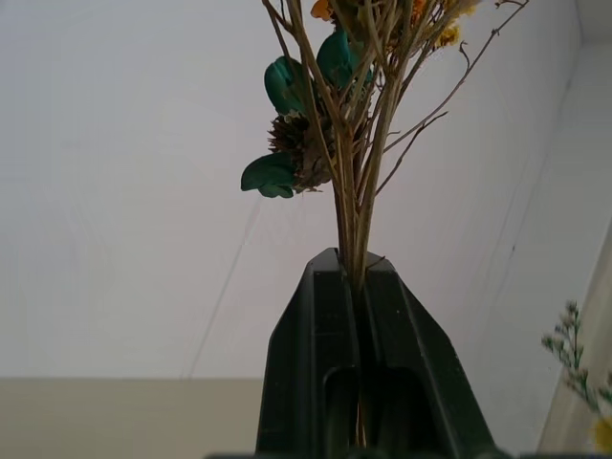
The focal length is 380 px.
**Is point [419, 21] farther from the camera than point [76, 257], or is it the other way around?
1: point [419, 21]
2: point [76, 257]**
2

**Work out how far point [213, 216] is from the camera's viewpoint.
1: 54.7 cm
2: 77.3 cm
3: 109.1 cm**
1

**Between point [419, 21] and point [121, 99], how far is it?
1: 42.3 cm
2: 24.6 cm
3: 14.3 cm
4: 72.7 cm**
1

**Camera distance of point [27, 312]?
1: 24.4 cm
2: 67.4 cm
3: 40.6 cm**
3

**What's the distance from my viewpoint to point [121, 99]?
1: 17.2 cm
2: 42.3 cm
3: 66.2 cm
4: 27.0 cm**
2

**What distance is point [61, 144] from the camera at?
1: 27.4 cm
2: 56.3 cm
3: 39.3 cm
4: 80.8 cm**
3

